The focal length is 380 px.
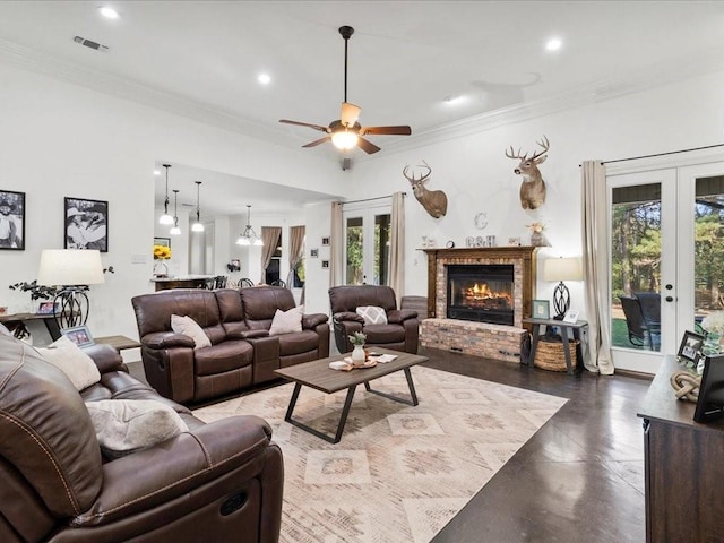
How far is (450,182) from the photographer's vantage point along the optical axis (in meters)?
6.48

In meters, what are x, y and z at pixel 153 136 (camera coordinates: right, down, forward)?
(-2.85, -1.85, 5.22)

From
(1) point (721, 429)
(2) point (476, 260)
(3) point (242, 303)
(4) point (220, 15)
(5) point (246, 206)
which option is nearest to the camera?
(1) point (721, 429)

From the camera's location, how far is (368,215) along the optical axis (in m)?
7.78

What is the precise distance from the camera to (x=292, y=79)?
15.7ft

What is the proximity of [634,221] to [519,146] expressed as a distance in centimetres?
187

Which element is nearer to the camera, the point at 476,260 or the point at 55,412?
the point at 55,412

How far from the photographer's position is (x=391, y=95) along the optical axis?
5.24 meters

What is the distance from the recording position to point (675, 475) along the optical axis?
1.49 m

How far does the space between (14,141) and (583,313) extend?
709cm

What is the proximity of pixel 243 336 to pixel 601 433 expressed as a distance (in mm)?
3380

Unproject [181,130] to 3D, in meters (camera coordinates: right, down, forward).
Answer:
(-2.60, -2.03, 5.50)

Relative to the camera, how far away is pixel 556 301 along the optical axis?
17.4ft

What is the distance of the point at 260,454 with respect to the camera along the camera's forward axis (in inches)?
58.6

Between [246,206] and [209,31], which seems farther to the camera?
[246,206]

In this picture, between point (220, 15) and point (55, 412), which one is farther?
point (220, 15)

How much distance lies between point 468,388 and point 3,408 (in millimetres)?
3836

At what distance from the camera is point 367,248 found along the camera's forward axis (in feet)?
25.6

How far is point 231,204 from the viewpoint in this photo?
31.6ft

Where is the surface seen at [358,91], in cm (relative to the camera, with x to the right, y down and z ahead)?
(-5, -241, 510)

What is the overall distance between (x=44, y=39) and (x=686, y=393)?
6017 millimetres

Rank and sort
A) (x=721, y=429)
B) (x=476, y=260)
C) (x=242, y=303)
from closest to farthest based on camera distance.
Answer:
(x=721, y=429) → (x=242, y=303) → (x=476, y=260)

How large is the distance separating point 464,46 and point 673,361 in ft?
11.6
